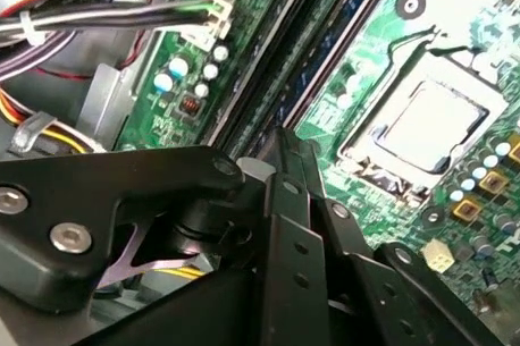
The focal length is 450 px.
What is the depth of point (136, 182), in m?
0.093
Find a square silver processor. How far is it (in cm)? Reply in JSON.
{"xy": [434, 109], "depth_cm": 19.3}
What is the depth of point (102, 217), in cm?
7.9
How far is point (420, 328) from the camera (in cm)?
8.5
